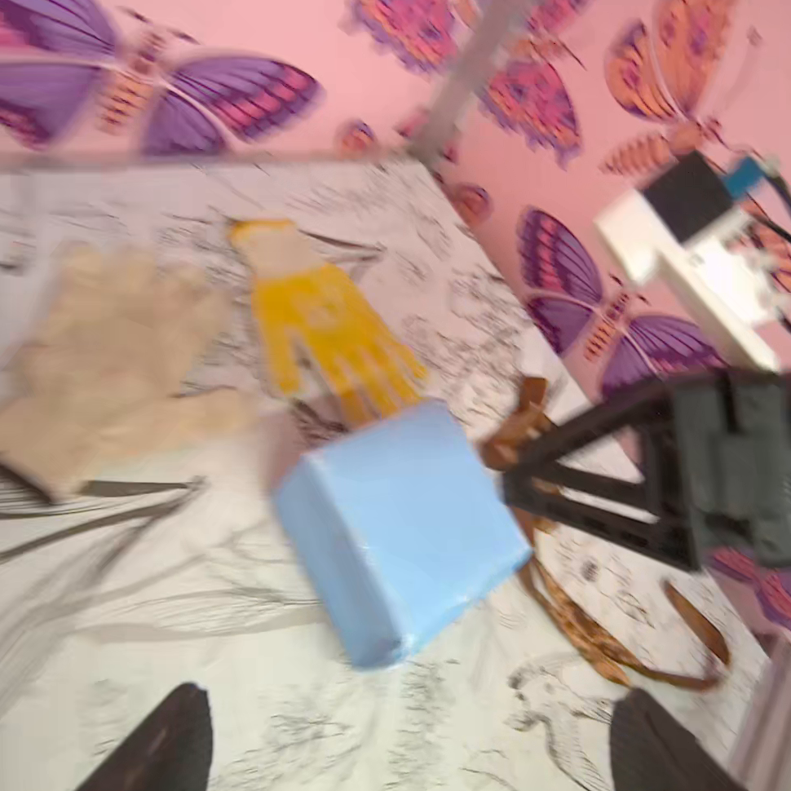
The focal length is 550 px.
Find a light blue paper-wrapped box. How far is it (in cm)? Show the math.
Pixel: (399, 527)
Endpoints: (353, 434), (449, 622)
Span in pixels = √((449 − 353)² + (622 − 434)²) = 211 px
True span ≈ 12.9 cm
Depth = focal length × true span / span in pixels = 550 × 12.9 / 211 = 33.6 cm
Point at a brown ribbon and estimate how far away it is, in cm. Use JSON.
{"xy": [595, 652], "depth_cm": 48.5}
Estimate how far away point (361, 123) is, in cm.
67.9
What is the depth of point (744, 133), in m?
0.53
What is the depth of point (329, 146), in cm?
67.4
